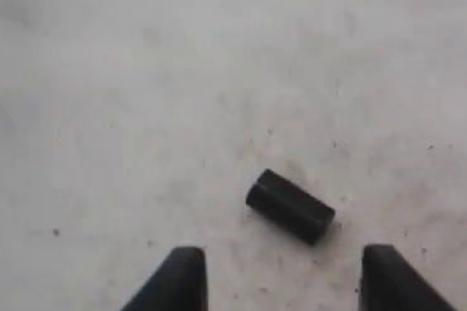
(1) Edge to edge, how wide is the sleeve at (290, 206)? Report lengths in centimetres. Number only.
Solution: 1.9
(2) Estimate the physical length of the sleeve at (290, 206) from the picture. Report lengths in centimetres. Number only.
Solution: 3.8
(3) What's the z-distance of the sleeve at (290, 206) from the camera? Report lengths in centimetres. Number only.
Solution: 26.0
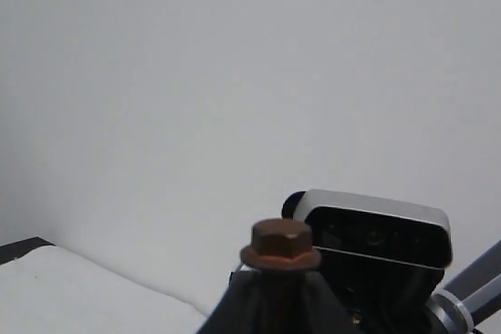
(4) Edge to edge, how wide is the bolt at (279, 243)? Report lengths in centimetres. Number only.
Solution: 1.6
(5) What's the z-distance of the bolt at (279, 243) from the camera? Report lengths in centimetres. Number only.
Solution: 10.5
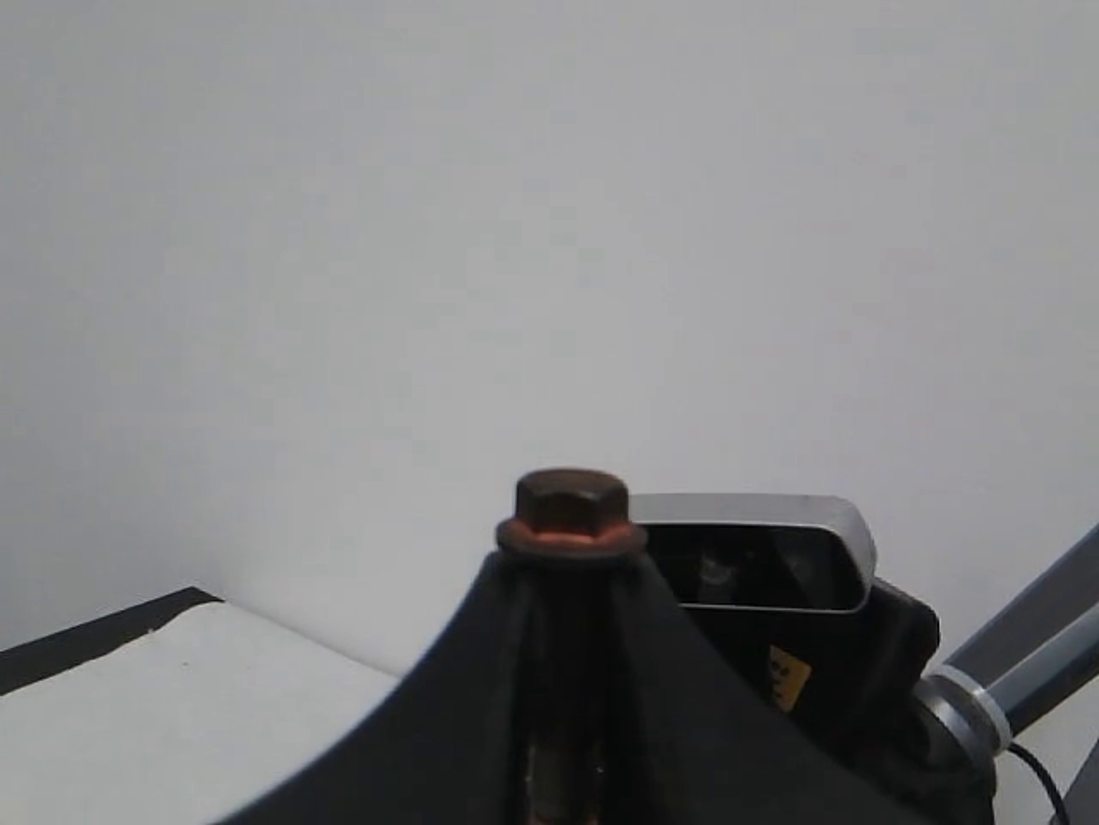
(6) What's the z-distance of the bolt at (570, 511) from the camera? Report lengths in centimetres. Number only.
Solution: 10.6
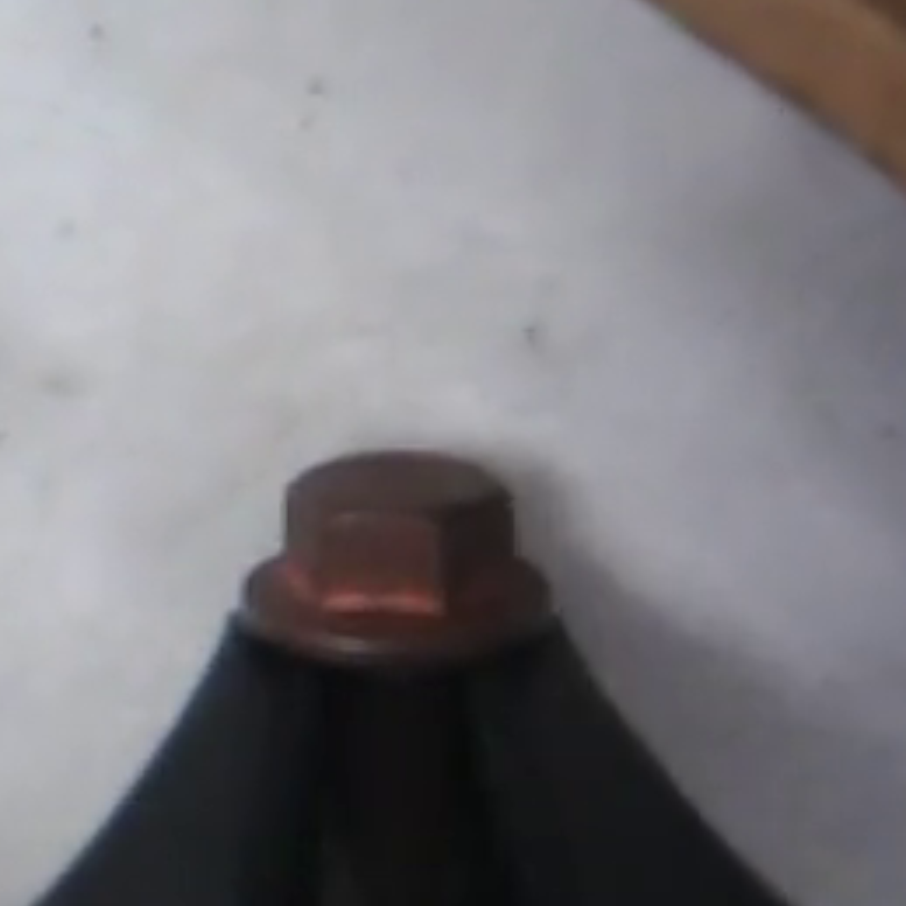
(7) What's the z-distance of the held bolt at (393, 554) from the camera? Report lengths in centimetres. Number only.
Solution: 11.2
